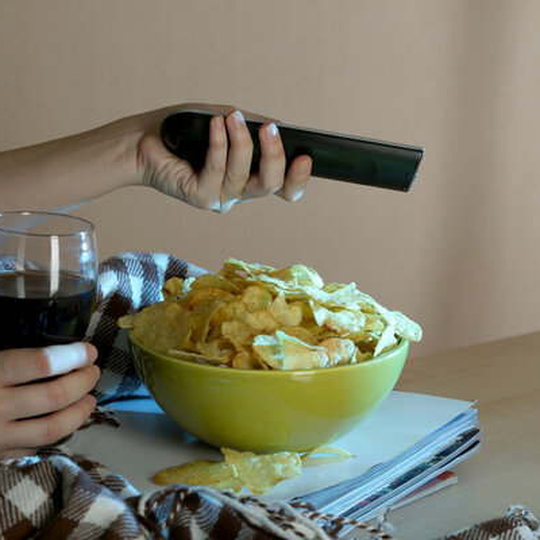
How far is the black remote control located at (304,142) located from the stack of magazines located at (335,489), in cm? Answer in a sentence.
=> The distance is about 32.8 cm.
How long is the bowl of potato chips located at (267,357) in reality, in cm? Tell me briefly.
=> Probably 18.7 cm.
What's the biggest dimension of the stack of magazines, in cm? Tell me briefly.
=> Roughly 29.1 cm.
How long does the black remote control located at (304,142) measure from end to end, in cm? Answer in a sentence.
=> It's 21.2 cm long.
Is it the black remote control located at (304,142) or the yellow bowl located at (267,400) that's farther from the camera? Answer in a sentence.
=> The black remote control lies farther out.
